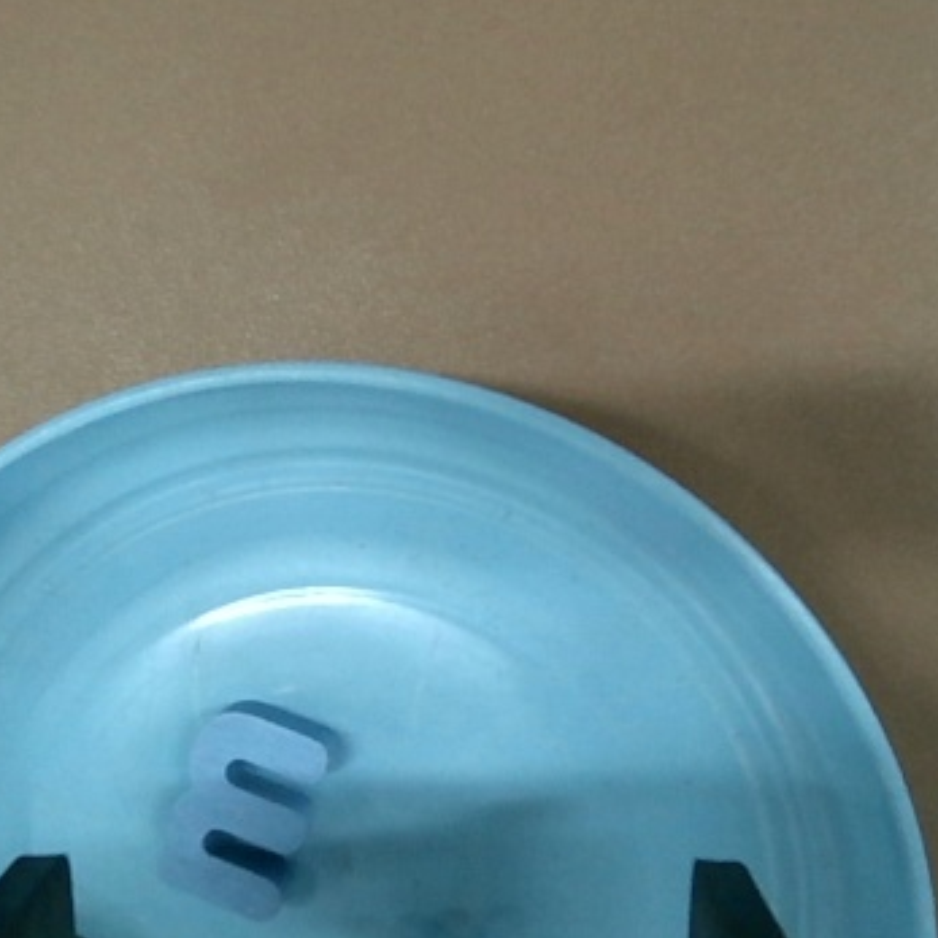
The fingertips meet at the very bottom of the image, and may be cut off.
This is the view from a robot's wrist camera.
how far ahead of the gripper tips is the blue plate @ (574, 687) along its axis Roughly 2.4 centimetres ahead of the tips.
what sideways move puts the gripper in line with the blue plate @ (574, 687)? 3.3 centimetres right, more or less.
